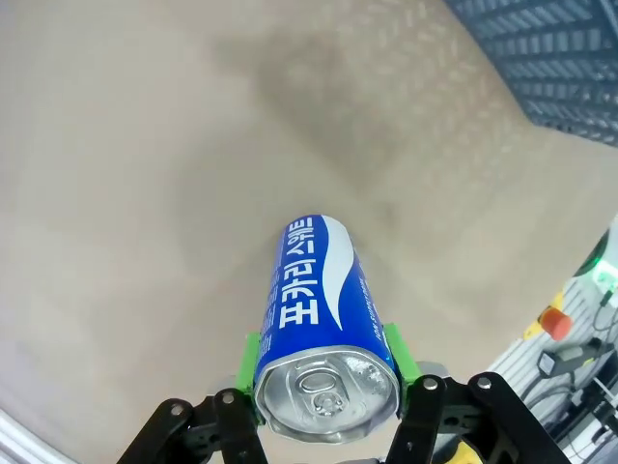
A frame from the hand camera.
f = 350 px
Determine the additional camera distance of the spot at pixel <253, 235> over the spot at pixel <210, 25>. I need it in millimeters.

52

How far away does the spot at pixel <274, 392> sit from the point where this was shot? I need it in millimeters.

111

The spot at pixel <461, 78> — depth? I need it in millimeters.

210

